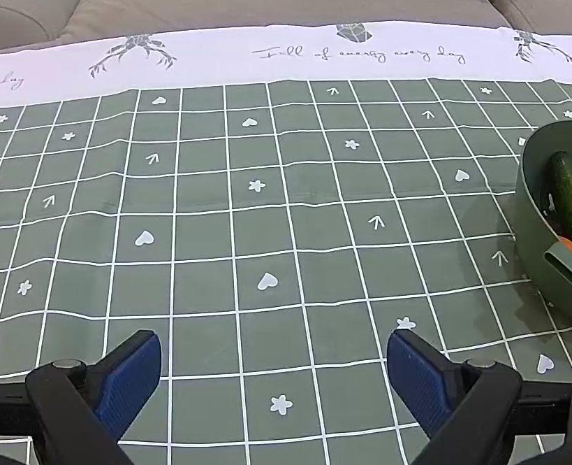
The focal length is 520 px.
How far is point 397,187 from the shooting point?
0.451 metres

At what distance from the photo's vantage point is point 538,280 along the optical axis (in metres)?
0.352

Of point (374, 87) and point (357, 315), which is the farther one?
point (374, 87)

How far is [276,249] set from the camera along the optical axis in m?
0.401

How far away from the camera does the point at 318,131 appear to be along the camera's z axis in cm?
50.1

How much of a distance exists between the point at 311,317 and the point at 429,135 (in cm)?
24.6

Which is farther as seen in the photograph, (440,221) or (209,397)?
(440,221)

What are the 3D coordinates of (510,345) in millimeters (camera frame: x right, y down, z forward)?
(162, 82, 345)

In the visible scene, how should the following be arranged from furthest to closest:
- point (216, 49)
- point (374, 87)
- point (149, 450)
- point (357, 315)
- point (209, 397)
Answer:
point (216, 49) → point (374, 87) → point (357, 315) → point (209, 397) → point (149, 450)

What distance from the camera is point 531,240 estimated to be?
345 mm

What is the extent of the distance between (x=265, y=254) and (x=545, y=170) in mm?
249

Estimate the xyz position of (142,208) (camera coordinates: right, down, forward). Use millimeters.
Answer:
(-120, -20, 426)

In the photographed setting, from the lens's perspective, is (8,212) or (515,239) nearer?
(515,239)

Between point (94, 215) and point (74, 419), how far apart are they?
360 millimetres

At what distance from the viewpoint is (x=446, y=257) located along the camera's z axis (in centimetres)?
39.9

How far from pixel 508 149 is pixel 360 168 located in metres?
0.163

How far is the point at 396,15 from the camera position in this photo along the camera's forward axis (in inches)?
27.42

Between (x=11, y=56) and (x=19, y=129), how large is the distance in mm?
192

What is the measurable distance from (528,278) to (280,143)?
0.836 feet

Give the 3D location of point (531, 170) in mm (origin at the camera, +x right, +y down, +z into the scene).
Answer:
(202, -50, 391)

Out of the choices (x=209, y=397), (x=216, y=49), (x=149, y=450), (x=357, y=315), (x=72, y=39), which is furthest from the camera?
(x=72, y=39)

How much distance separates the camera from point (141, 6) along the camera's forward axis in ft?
2.343

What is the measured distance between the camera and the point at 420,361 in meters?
0.118
